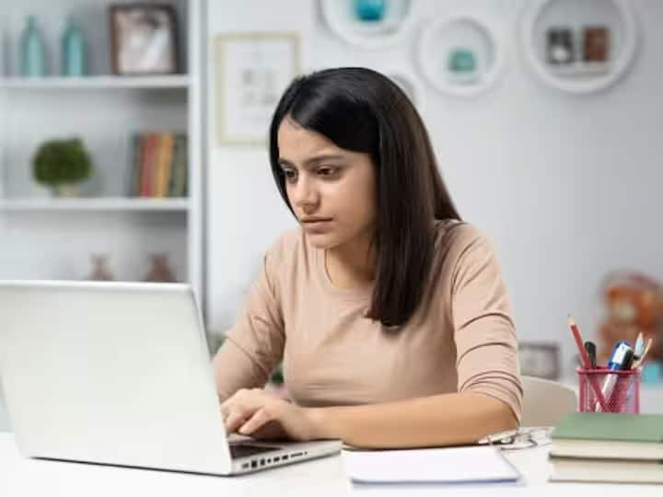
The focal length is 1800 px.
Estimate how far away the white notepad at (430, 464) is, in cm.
232.4
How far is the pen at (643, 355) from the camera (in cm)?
274.2
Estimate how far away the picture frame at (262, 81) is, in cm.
531.8
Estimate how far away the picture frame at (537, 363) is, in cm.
513.6
